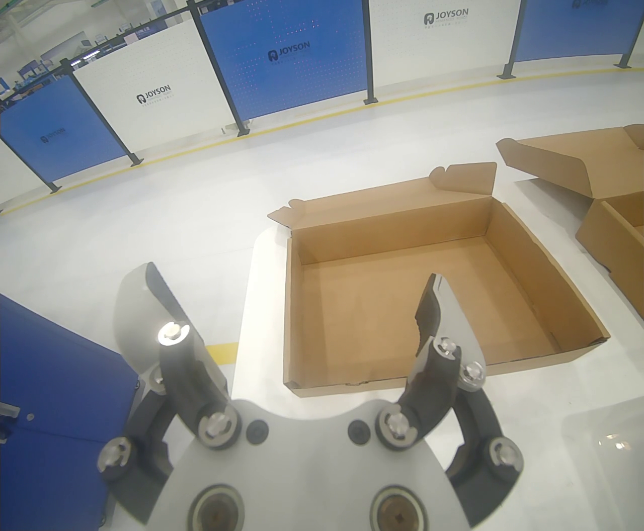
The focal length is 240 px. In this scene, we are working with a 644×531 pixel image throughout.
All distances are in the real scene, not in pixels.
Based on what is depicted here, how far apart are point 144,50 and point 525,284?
3.44m

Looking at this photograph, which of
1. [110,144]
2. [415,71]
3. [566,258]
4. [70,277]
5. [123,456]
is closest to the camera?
[123,456]

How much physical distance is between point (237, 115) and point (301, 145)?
40.94 inches

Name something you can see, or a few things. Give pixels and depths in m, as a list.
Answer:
- open cardboard box (392, 227): 0.376 m
- table (261, 312): 0.376 m

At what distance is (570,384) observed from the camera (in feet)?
0.77

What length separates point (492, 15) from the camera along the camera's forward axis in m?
2.02

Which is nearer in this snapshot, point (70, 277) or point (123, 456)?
point (123, 456)

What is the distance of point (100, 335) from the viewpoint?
1344 mm

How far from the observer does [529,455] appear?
209 mm

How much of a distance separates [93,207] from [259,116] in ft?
6.91

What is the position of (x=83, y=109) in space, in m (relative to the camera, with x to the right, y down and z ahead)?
(-2.573, -1.754, 2.480)

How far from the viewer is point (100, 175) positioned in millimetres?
3085

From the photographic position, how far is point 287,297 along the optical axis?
0.30 metres

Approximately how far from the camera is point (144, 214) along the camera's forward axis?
213.0 cm

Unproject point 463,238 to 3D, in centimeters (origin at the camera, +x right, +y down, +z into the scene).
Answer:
(24.5, -4.3, 38.4)

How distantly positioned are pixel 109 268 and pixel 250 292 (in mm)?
1933

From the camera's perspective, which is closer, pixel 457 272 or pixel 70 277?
pixel 457 272

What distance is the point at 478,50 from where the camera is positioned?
7.538 ft
